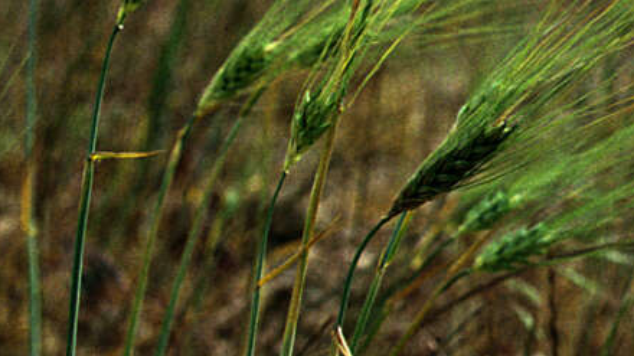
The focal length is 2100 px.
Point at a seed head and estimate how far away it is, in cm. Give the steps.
Position in the image: (453, 162)
Opposite edges: (388, 215), (513, 118)
Span in the image = sqrt((513 - 388)^2 + (215 - 118)^2) = 158 px
Real span: about 5.7 cm
Distance = focal length * real span / span in the image = 2100 * 5.7 / 158 = 75.8 cm
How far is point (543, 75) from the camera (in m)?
0.775
